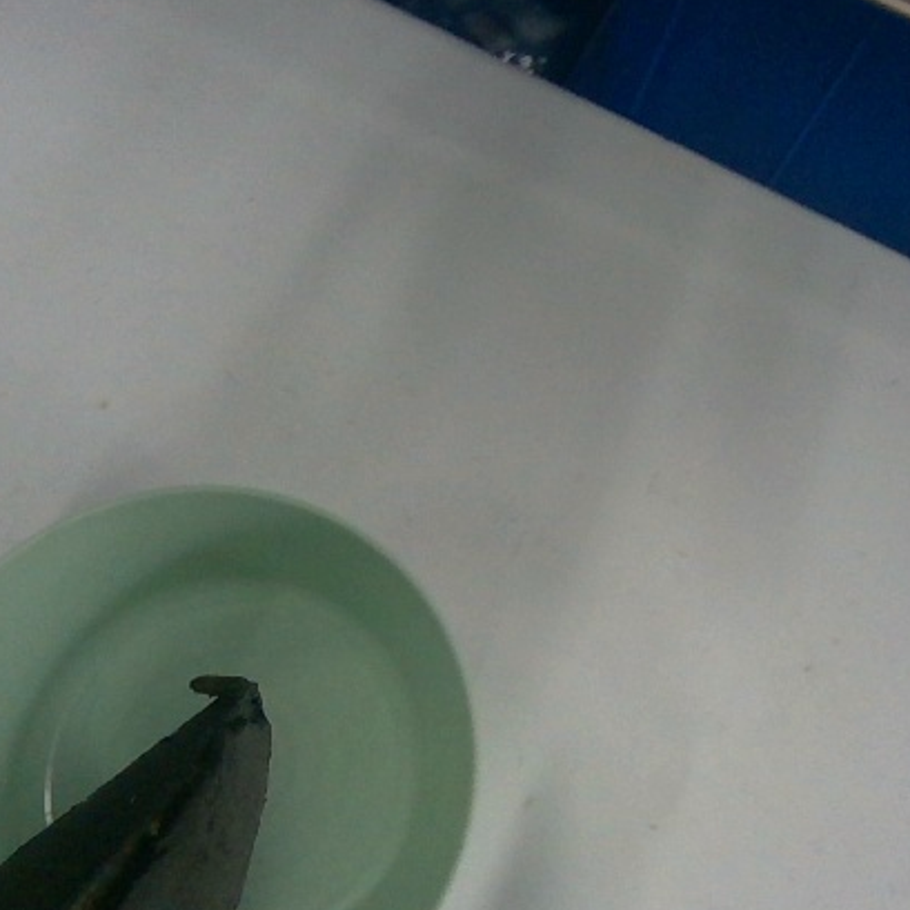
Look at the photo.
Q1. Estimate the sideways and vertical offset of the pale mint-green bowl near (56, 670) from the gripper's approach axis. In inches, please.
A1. left by 4.9 / down by 2.5

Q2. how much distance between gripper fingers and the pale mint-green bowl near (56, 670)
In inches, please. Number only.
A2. 6.4

